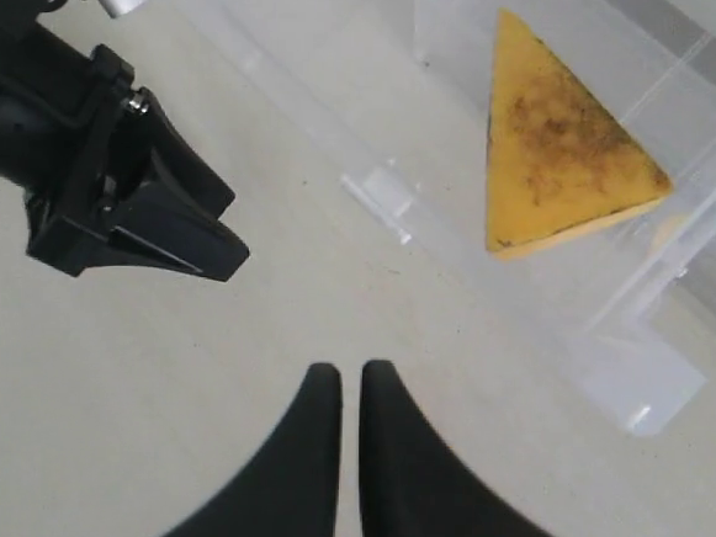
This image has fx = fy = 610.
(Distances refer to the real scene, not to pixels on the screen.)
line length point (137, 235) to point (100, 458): 16 cm
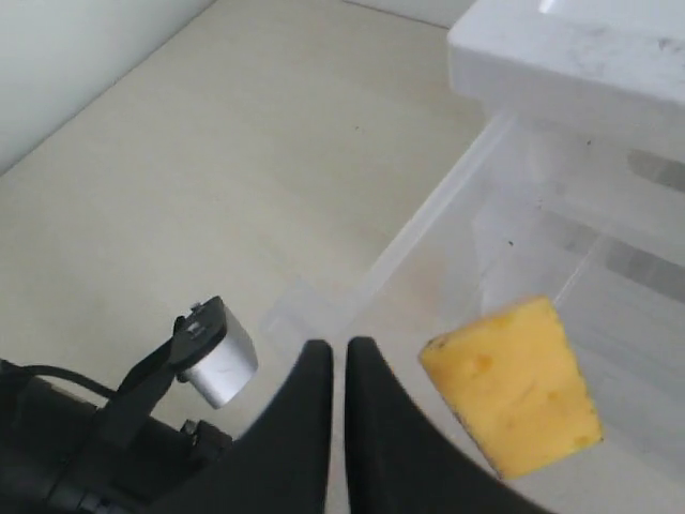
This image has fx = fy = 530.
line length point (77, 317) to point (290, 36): 38 cm
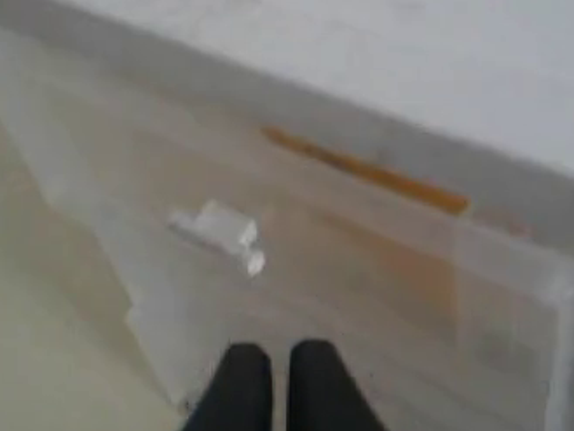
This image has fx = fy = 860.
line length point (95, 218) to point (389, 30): 15 cm
